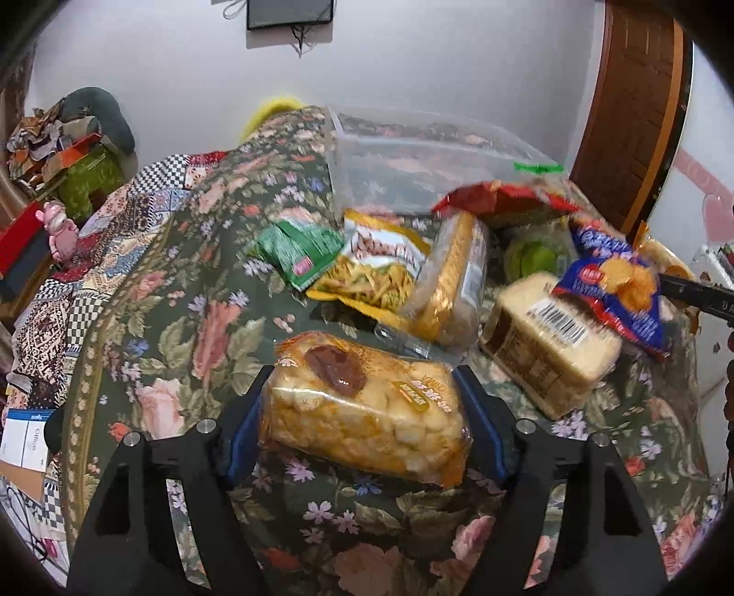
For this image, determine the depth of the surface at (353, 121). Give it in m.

0.302 m

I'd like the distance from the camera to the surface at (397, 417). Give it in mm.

88 mm

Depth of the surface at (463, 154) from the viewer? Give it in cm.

20.6 cm

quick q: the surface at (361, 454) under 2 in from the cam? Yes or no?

no

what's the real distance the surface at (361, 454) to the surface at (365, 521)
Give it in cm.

5.2 cm

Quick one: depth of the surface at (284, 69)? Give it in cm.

99.1 cm

